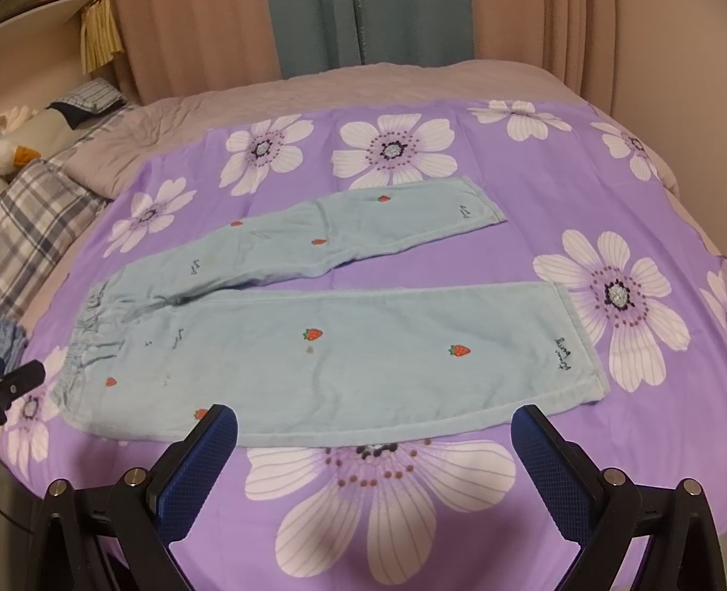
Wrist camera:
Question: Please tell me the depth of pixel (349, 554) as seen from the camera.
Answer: 18.7 centimeters

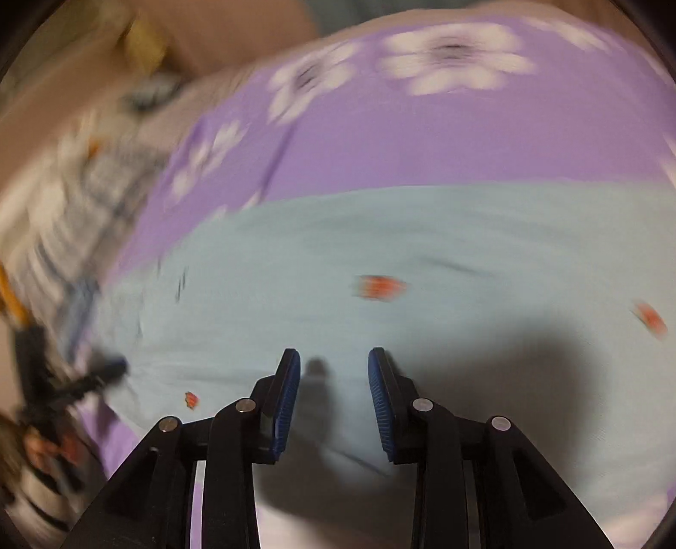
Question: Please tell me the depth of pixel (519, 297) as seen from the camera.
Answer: 10.5 centimeters

